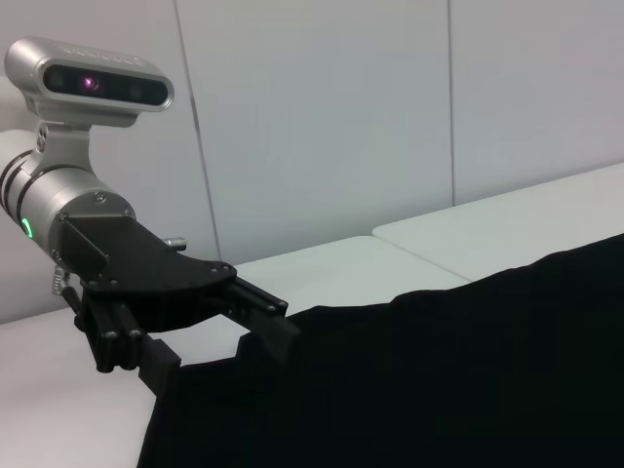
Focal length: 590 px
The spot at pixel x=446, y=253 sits 769 millimeters from the camera.
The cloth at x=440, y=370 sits 492 millimeters from the camera.
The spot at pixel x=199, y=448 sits 434 millimeters from the camera.
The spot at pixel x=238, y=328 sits 626 millimeters from the camera.
